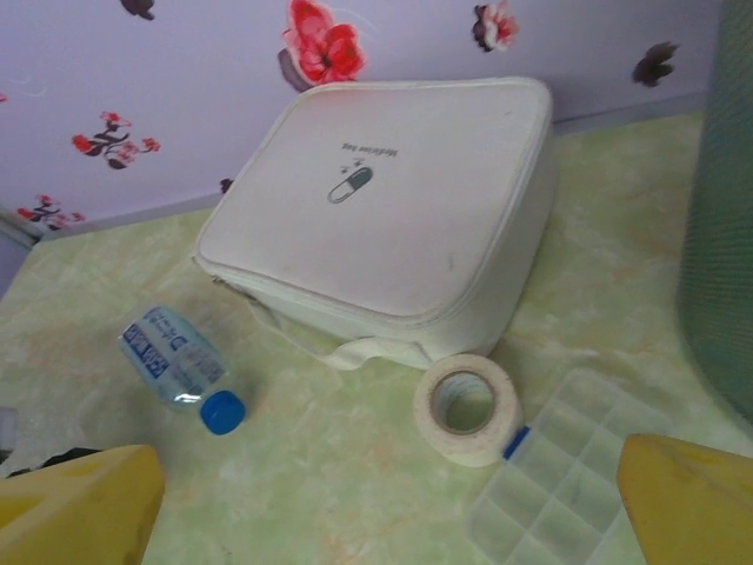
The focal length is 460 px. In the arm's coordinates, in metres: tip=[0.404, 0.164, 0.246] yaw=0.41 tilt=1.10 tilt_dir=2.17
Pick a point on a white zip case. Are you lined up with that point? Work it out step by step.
White zip case: at (382, 220)
Where the gripper would land, going straight down: (532, 559)
Error right in the image: about -0.049 m
Error up in the image: about 0.202 m
Image right, in the arm's axes = (cos(yaw), sin(yaw)) = (cos(0.41), sin(0.41)) = (0.917, 0.399)
Image up, in the arm's axes = (-sin(yaw), cos(yaw)) = (-0.399, 0.917)
Move = error right * image right + error up * image up = -0.049 * (0.917, 0.399) + 0.202 * (-0.399, 0.917) = (-0.126, 0.166) m
Target = tip + move = (0.404, 0.164) + (-0.126, 0.166) = (0.278, 0.330) m
Length of the move = sqrt((-0.126)^2 + 0.166^2) = 0.208 m
Lined up (within 0.02 m)? 0.208 >= 0.02, so no
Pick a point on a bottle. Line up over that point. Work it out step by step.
Bottle: at (173, 358)
Where the gripper would land, going straight down: (532, 559)
Error right in the image: about -0.253 m
Error up in the image: about 0.153 m
Image right, in the arm's axes = (cos(yaw), sin(yaw)) = (cos(0.41), sin(0.41)) = (0.917, 0.399)
Image up, in the arm's axes = (-sin(yaw), cos(yaw)) = (-0.399, 0.917)
Move = error right * image right + error up * image up = -0.253 * (0.917, 0.399) + 0.153 * (-0.399, 0.917) = (-0.293, 0.039) m
Target = tip + move = (0.404, 0.164) + (-0.293, 0.039) = (0.111, 0.203) m
Length of the move = sqrt((-0.293)^2 + 0.039^2) = 0.296 m
Lined up to begin with (within 0.02 m)? 0.296 >= 0.02, so no
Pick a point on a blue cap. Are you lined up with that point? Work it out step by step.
Blue cap: at (224, 411)
Where the gripper would land, going straight down: (532, 559)
Error right in the image: about -0.210 m
Error up in the image: about 0.109 m
Image right, in the arm's axes = (cos(yaw), sin(yaw)) = (cos(0.41), sin(0.41)) = (0.917, 0.399)
Image up, in the arm's axes = (-sin(yaw), cos(yaw)) = (-0.399, 0.917)
Move = error right * image right + error up * image up = -0.210 * (0.917, 0.399) + 0.109 * (-0.399, 0.917) = (-0.236, 0.016) m
Target = tip + move = (0.404, 0.164) + (-0.236, 0.016) = (0.168, 0.180) m
Length of the move = sqrt((-0.236)^2 + 0.016^2) = 0.237 m
Lined up (within 0.02 m)? 0.237 >= 0.02, so no
